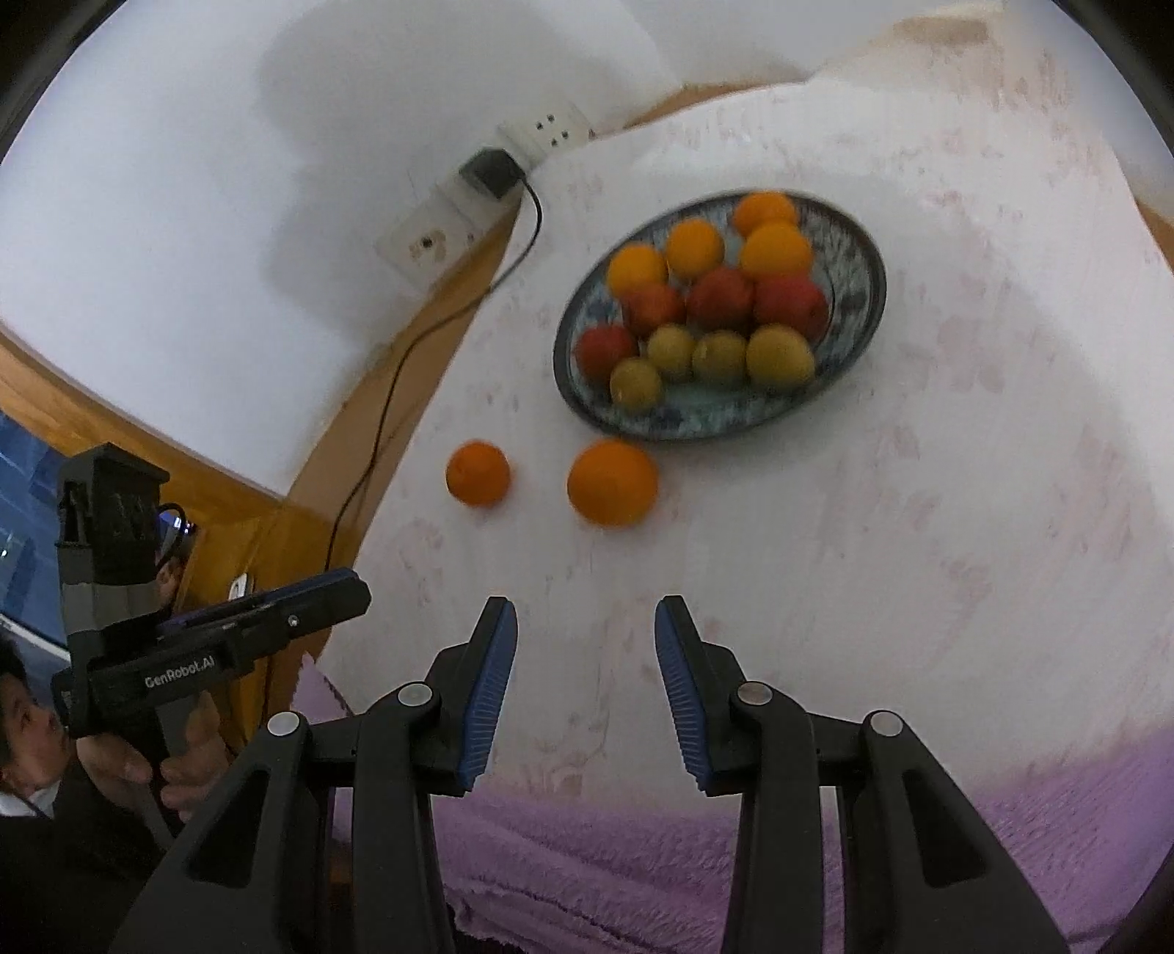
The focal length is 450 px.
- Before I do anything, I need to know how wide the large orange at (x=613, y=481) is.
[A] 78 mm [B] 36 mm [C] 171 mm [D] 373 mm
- B
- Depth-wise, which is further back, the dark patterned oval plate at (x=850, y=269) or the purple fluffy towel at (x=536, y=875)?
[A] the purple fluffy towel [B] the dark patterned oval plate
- B
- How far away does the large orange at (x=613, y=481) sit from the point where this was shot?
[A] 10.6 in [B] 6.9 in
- B
